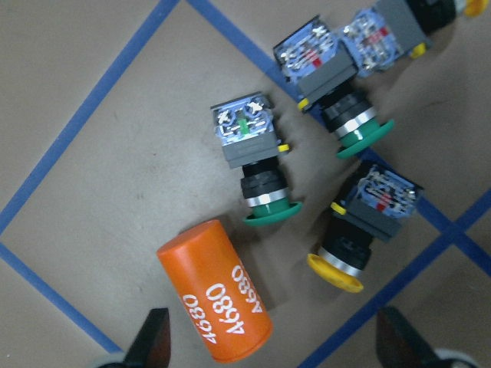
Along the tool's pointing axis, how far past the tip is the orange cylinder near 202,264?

2.0 inches

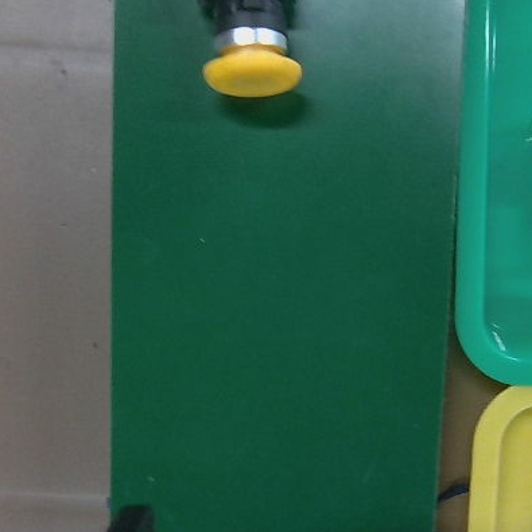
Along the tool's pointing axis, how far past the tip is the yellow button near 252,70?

3.8 inches

